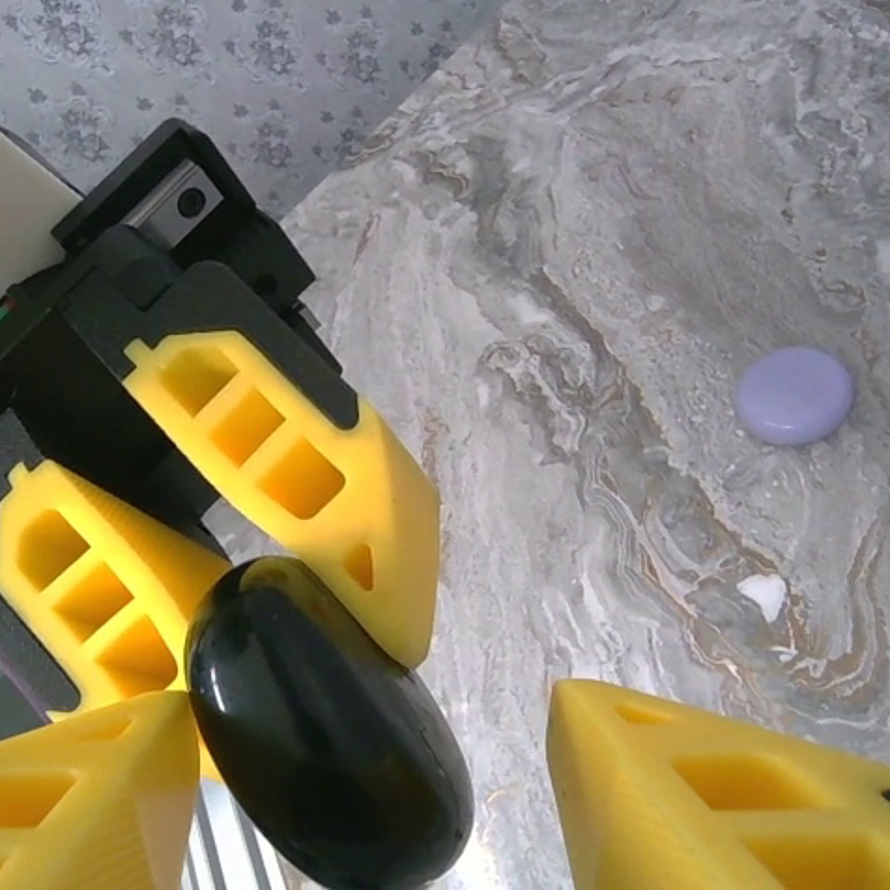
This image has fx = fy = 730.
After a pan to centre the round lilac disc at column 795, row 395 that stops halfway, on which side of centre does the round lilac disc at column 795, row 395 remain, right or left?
right
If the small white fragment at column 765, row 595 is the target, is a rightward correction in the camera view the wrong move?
no
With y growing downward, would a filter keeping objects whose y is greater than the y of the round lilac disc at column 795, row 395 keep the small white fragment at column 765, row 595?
yes
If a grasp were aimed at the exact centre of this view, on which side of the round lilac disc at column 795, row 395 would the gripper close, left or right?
left
